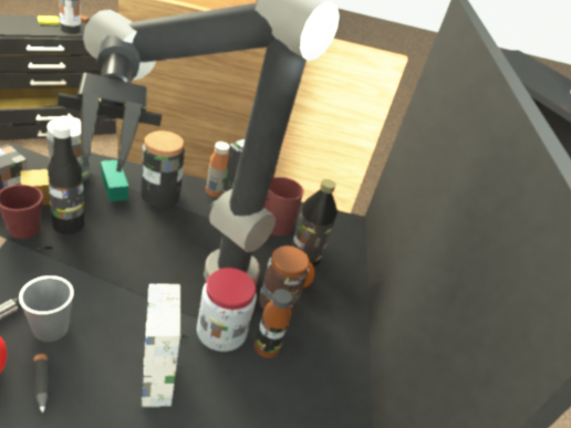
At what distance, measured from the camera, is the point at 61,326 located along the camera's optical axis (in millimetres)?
806

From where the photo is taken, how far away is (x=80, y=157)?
3.574 feet

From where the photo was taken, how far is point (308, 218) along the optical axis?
3.314ft

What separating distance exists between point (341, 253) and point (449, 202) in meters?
0.444

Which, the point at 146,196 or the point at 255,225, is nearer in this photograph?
the point at 255,225

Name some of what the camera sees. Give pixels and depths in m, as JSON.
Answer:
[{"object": "box", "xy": [161, 344], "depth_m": 0.678}, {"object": "marker", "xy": [41, 379], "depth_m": 0.747}, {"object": "cup", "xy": [48, 300], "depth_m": 0.833}]

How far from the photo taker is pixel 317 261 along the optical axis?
42.53 inches

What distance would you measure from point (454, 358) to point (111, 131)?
229.2 centimetres

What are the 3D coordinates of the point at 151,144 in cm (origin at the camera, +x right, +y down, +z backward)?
(-27.5, -14.3, -104.5)

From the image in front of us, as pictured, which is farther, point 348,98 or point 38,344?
point 348,98

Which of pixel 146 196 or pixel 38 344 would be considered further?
pixel 146 196

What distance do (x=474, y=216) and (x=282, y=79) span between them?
324 millimetres

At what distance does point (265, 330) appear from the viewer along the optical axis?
0.847 m

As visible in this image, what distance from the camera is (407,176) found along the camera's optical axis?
3.174ft

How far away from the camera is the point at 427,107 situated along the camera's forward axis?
3.090ft

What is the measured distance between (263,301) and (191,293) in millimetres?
136

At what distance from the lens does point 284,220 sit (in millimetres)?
1115

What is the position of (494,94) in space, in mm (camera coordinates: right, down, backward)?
(262, -150, -654)
